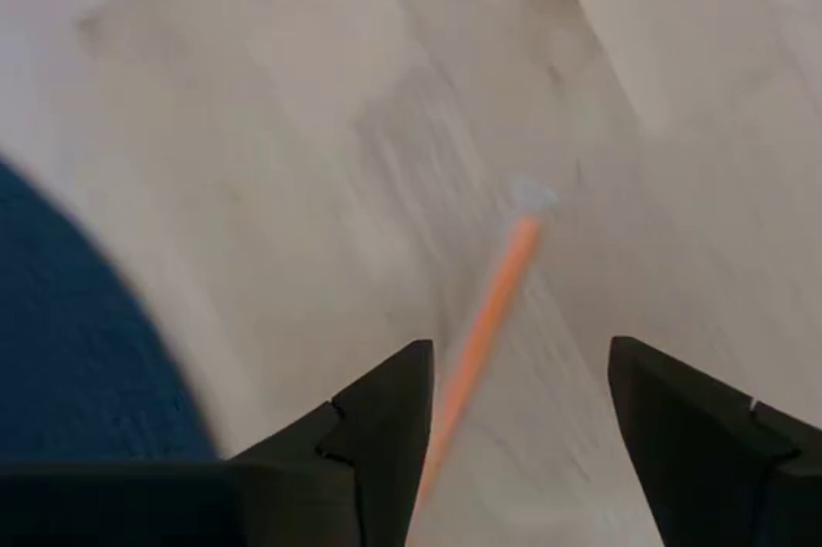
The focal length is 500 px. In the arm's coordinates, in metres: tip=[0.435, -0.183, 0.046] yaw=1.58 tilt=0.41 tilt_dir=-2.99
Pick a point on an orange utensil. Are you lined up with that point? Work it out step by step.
Orange utensil: pixel (485, 325)
Spot straight below the gripper: (515, 339)
Offset right in the image ≈ -0.008 m
Offset up in the image ≈ 0.005 m
Image right, in the arm's axes = (cos(yaw), sin(yaw)) = (cos(1.58), sin(1.58)) = (-0.009, 1.000)
Image up, in the arm's axes = (-sin(yaw), cos(yaw)) = (-1.000, -0.009)
Move = offset right × image right + offset up × image up = -0.008 × (-0.009, 1.000) + 0.005 × (-1.000, -0.009) = (-0.005, -0.008) m
New position = tip + move = (0.435, -0.183) + (-0.005, -0.008) = (0.430, -0.191) m
Length of the move = √((-0.005)² + (-0.008)²) = 0.009 m
Lined up (within 0.02 m)? 0.009 < 0.02, so yes
